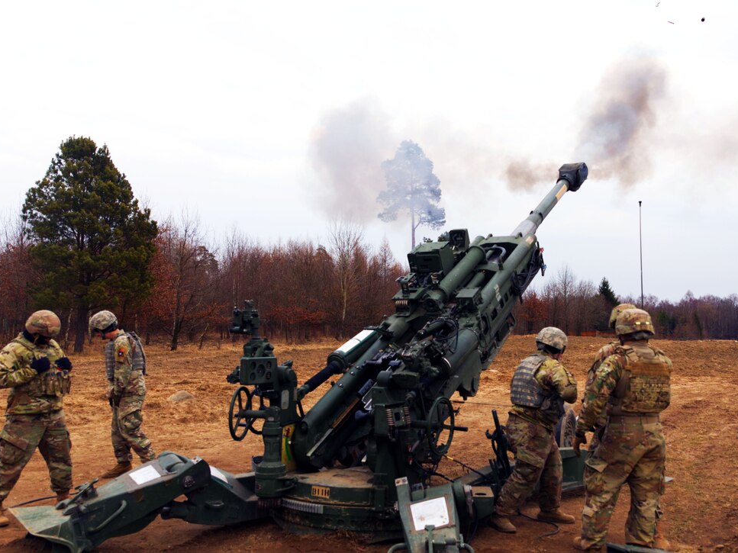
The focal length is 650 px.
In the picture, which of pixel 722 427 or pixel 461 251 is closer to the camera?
pixel 461 251

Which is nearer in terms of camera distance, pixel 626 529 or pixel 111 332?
pixel 626 529

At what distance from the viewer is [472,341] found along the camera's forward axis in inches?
257

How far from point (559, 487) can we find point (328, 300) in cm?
3296

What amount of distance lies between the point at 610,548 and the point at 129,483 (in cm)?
375

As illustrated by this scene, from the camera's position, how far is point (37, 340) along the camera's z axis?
6.20m

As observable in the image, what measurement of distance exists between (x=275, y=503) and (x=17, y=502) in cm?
298

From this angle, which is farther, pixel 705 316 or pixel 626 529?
pixel 705 316

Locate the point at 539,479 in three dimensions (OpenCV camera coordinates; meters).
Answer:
(1.53, 1.83, 5.81)

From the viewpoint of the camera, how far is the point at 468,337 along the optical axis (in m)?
6.50

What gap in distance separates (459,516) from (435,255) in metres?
2.91

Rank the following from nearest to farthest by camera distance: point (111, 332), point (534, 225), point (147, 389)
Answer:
point (111, 332), point (534, 225), point (147, 389)

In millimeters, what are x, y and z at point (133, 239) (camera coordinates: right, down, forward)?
(-9203, -1428, 25428)

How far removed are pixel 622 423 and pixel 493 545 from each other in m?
1.49

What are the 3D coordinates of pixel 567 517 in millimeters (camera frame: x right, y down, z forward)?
(1838, 2234, 5961)

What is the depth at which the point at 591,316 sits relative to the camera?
47.8 metres

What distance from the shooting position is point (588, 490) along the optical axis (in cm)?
521

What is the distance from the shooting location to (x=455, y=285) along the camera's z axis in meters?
7.11

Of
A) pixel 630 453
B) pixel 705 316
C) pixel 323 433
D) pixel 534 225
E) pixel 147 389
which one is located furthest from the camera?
pixel 705 316

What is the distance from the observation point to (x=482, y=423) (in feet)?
37.1

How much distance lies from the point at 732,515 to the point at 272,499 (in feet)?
13.8

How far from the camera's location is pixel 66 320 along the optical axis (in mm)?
28387

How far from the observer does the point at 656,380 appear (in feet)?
16.7
